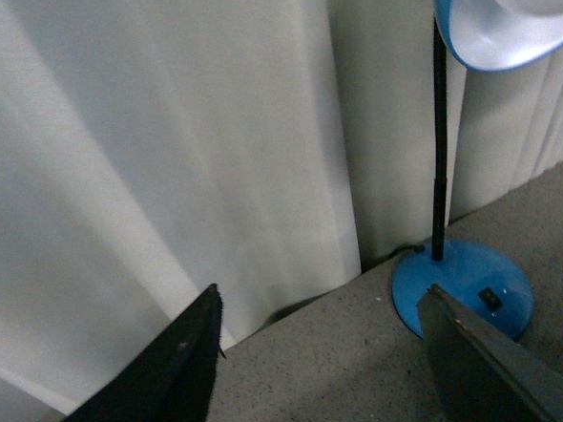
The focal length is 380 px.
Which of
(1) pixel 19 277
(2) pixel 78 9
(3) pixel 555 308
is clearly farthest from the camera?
(3) pixel 555 308

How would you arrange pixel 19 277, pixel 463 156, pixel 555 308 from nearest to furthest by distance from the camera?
pixel 19 277 < pixel 555 308 < pixel 463 156

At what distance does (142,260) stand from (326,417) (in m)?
0.210

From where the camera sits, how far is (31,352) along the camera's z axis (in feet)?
1.042

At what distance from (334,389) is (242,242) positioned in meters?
0.162

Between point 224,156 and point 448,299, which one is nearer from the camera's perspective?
point 448,299

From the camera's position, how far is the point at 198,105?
0.278 m

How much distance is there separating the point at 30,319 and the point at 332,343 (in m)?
0.269

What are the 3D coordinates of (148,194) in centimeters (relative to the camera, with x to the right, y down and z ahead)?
(-10.0, -1.3, 28.7)

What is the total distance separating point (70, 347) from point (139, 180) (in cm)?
17.9

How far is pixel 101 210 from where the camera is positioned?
0.884 feet

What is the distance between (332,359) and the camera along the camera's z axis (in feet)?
1.204

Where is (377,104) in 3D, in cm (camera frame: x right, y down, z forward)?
(8.6, -9.6, 34.3)

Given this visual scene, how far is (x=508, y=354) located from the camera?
0.071m

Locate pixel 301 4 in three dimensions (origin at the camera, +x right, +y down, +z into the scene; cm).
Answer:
(1.3, -13.5, 25.0)

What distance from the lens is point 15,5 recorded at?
0.191m

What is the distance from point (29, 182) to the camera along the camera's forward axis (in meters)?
0.240

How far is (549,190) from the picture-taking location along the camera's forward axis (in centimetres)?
44.5

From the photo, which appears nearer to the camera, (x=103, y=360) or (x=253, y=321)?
(x=103, y=360)

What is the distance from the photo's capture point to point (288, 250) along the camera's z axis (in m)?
0.403

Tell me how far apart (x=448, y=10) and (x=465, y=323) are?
172 millimetres

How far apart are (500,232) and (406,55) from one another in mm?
235

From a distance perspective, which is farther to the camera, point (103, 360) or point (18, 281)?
point (103, 360)
